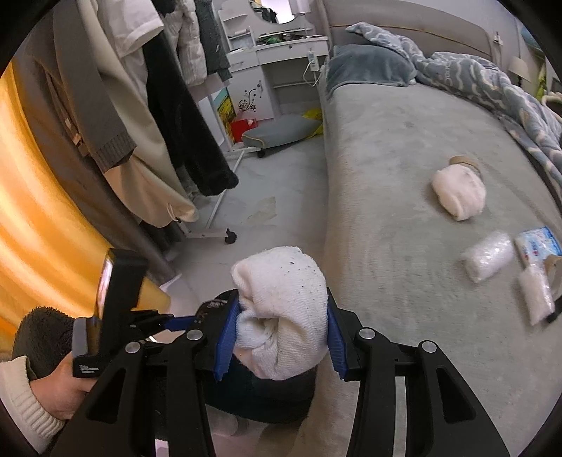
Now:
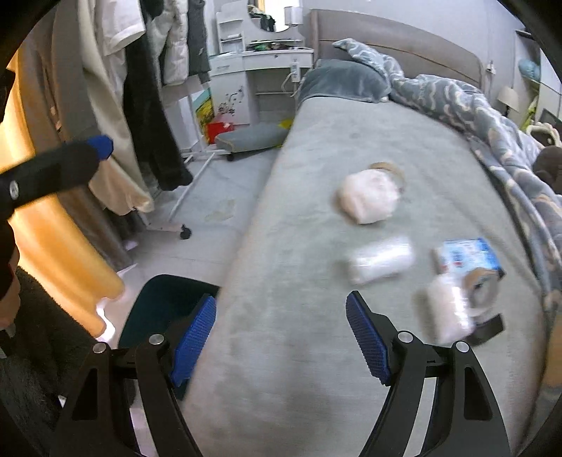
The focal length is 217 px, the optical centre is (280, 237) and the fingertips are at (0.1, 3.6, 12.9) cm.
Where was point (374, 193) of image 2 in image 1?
[468, 190]
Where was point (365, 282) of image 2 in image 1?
[484, 279]
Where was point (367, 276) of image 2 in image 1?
[487, 273]
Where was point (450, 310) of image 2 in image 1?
[539, 295]
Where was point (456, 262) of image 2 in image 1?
[534, 251]
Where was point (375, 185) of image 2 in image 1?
[467, 181]
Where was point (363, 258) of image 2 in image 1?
[482, 257]
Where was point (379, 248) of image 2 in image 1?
[490, 246]
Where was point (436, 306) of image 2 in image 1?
[529, 293]
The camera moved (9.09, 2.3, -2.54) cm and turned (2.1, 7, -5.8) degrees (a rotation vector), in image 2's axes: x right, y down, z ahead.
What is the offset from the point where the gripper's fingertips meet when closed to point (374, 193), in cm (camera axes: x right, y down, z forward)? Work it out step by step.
Same point in image 1: (468, 190)
Lens distortion: too large to triangulate
Depth ~ 22.5 cm
Right of the camera ~ 10.6 cm
Down from the camera ~ -4.9 cm
From the fingertips = (right, down, depth) - fingertips = (10.6, -4.9, 22.5) - (0.1, 3.6, 12.9) = (10.5, -8.5, 9.6) cm
Between the fingers? no
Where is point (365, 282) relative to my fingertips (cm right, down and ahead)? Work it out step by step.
Same point in image 1: (484, 279)
Lens distortion: too large to triangulate
Depth ~ 18.0 cm
Right of the camera ~ 7.6 cm
Down from the camera ~ 4.1 cm
From the fingertips = (right, down, depth) - fingertips = (7.6, 4.1, 18.0) - (0.1, 3.6, 12.9) = (7.5, 0.5, 5.1) cm
Between the fingers? no
